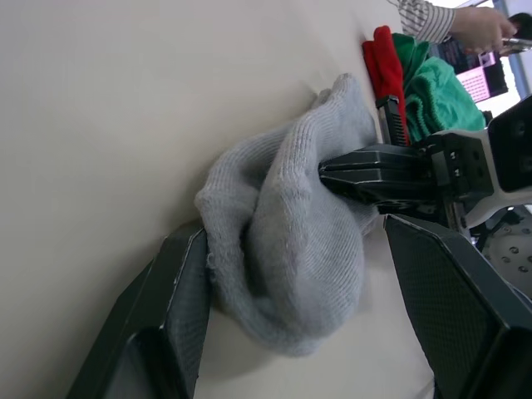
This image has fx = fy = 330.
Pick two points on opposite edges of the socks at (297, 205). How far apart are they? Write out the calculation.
Real size ≈ 6.0 cm
Edges: (252, 137), (358, 298)
Size in pixels = sqrt((358 - 252)^2 + (298 - 137)^2) = 193 px
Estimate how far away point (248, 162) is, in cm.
10.1
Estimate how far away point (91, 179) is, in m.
0.076
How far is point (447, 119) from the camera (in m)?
0.363
